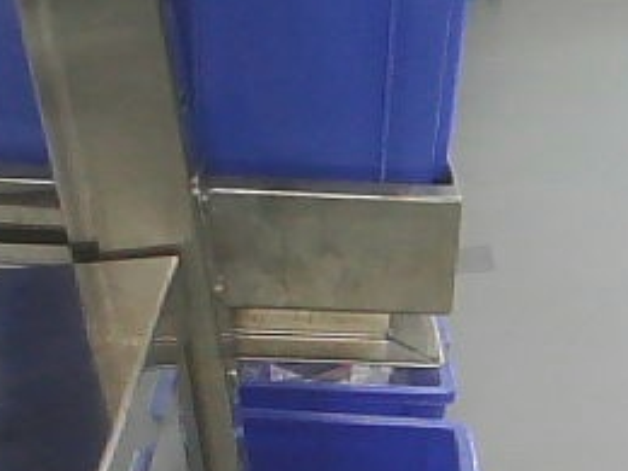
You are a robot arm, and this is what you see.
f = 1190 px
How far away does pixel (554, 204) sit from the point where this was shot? approx. 266.0 cm
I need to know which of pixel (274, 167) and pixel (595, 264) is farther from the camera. pixel (595, 264)
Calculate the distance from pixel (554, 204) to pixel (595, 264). approx. 34.5 cm
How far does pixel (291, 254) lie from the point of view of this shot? approx. 64.1 cm
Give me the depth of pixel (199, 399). approx. 61.9 cm
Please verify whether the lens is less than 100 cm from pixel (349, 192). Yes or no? yes
